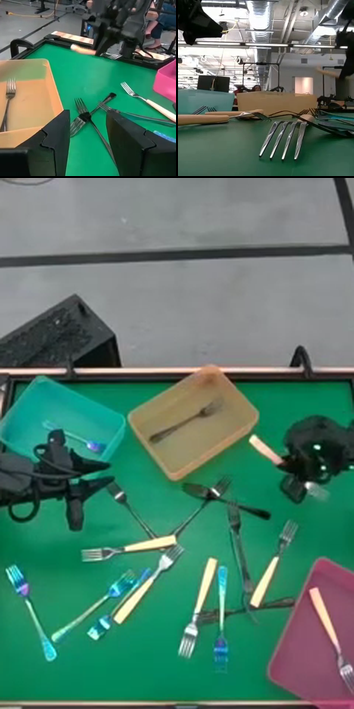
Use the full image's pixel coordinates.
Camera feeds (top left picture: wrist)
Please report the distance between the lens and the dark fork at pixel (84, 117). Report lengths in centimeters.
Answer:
The depth is 37.8 cm.
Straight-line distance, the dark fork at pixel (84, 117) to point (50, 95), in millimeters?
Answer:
My estimate is 119 mm.
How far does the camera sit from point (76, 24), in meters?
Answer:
Maybe 3.779 m.
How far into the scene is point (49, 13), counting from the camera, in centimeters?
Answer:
About 417.6 cm from the camera.
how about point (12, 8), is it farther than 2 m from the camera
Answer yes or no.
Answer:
Yes.
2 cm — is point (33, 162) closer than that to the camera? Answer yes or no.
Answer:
No.
